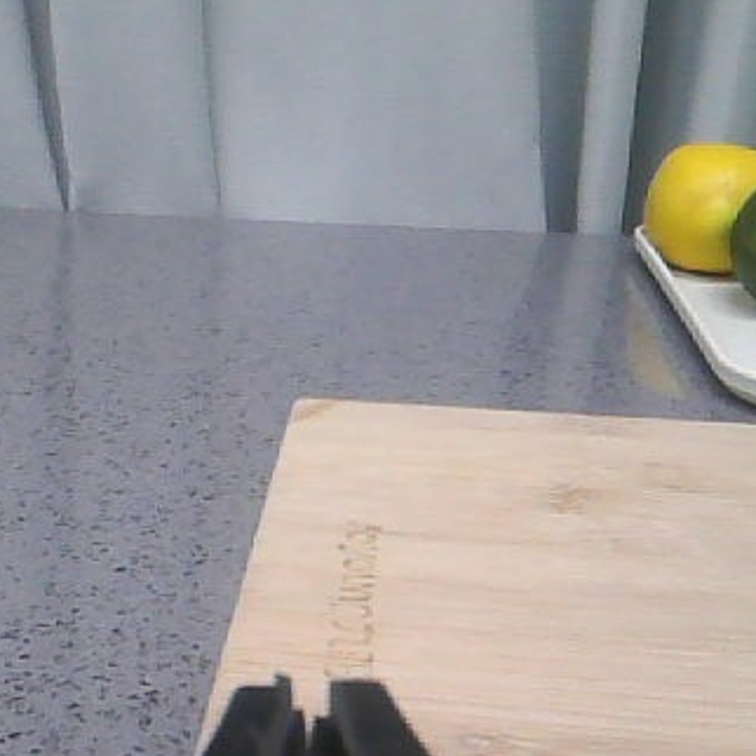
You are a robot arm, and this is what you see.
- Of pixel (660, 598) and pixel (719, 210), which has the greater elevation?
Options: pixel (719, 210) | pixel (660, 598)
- pixel (719, 210)
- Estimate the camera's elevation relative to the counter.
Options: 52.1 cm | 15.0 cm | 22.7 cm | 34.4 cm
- 15.0 cm
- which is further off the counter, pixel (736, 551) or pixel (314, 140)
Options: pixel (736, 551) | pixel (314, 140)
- pixel (314, 140)
